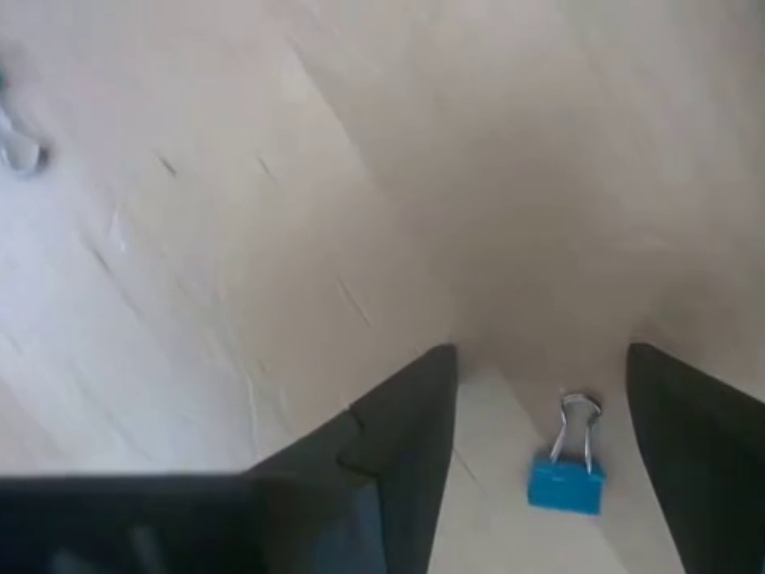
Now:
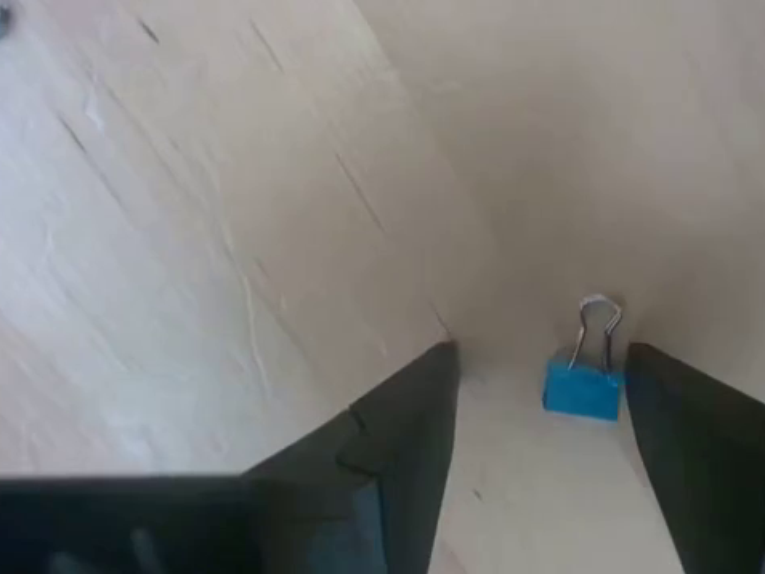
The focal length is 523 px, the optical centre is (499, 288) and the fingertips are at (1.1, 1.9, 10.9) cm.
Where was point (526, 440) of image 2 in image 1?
[511, 531]
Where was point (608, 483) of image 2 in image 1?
[592, 568]
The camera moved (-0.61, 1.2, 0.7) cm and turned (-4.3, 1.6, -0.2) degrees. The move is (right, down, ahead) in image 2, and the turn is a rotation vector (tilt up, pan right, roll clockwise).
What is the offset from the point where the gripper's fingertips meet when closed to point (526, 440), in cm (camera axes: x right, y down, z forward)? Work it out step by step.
Match in image 1: (511, 531)
Lens distortion: small
Corrected for the turn = (511, 531) rotated by (4.3, -1.6, 0.2) degrees = (495, 485)
Shift in y = 485 - 440 = 45 px
Pixels from centre = 485 - 288 = 197 px
Depth = (focal length * move down - pixels from centre * move ahead) / shift = (523 * 1.2 - 197 * 0.7) / 45 = (627.6 - 137.9) / 45 = 489.7 / 45 = 10.9 cm
Right of the camera = (x - centre x) * depth / focal length = (526 - 499) * 10.9 / 523 = 0.6 cm
Down from the camera = (y - centre y) * depth / focal length = (440 - 288) * 10.9 / 523 = 3.2 cm
From the fingertips = (right, down, depth) - fingertips = (0.6, 3.2, 10.9) - (1.1, 1.9, 10.9) = (-0.5, 1.3, 0.0) cm
Would the fingertips close on that exact spot? maybe
